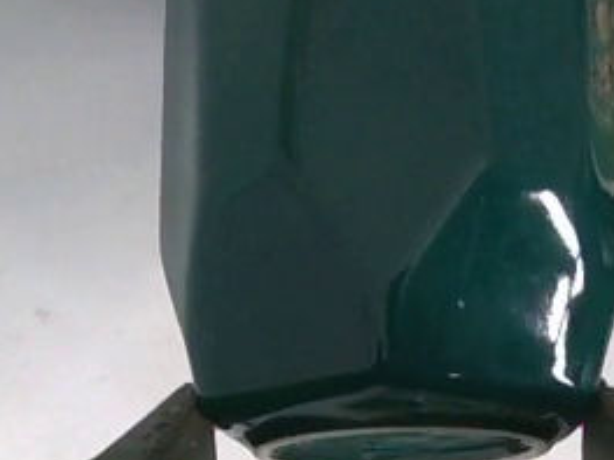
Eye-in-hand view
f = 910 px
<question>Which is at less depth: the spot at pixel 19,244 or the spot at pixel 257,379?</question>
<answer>spot at pixel 257,379</answer>
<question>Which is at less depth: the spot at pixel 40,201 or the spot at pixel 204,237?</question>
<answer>spot at pixel 204,237</answer>
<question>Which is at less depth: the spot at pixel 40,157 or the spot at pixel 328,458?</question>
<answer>spot at pixel 328,458</answer>
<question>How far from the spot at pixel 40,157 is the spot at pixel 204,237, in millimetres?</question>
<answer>100</answer>
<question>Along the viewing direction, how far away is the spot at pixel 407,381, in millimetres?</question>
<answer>118</answer>
